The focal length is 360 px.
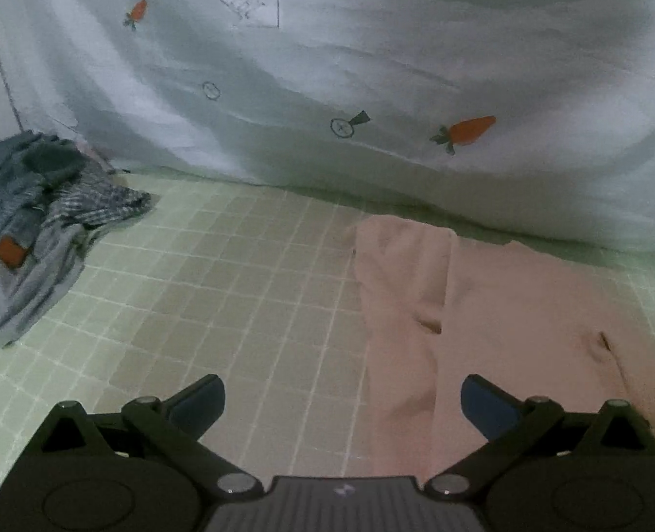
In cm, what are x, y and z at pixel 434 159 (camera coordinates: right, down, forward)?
(12.3, -12.5, 39.7)

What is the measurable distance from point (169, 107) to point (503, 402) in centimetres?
55.2

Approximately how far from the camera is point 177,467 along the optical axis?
0.203 feet

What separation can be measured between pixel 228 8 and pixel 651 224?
0.67 metres

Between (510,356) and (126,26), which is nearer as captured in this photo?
(510,356)

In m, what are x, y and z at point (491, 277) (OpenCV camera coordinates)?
(0.185, 0.012, 0.380)

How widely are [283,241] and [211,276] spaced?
97 mm

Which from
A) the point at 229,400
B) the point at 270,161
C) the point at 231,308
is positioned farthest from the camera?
the point at 270,161

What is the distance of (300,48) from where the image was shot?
1.148ft

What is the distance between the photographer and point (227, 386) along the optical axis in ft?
0.94

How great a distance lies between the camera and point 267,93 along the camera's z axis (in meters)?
0.40

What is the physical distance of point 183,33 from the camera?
1.215ft

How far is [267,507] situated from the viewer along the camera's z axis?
50 millimetres

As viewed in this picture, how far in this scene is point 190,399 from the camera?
10.3 centimetres

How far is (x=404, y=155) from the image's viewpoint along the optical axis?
406mm

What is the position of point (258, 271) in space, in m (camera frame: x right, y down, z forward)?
(-0.075, 0.006, 0.394)

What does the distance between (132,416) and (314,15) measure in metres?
0.40

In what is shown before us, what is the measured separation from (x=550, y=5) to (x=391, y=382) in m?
0.41

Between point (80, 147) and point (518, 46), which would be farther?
point (80, 147)

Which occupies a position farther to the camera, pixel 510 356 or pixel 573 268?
pixel 573 268

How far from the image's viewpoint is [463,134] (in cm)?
36.6

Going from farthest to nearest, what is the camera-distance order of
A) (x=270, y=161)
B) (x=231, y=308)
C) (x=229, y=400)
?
(x=270, y=161) > (x=231, y=308) > (x=229, y=400)

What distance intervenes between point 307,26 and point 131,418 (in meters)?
0.39
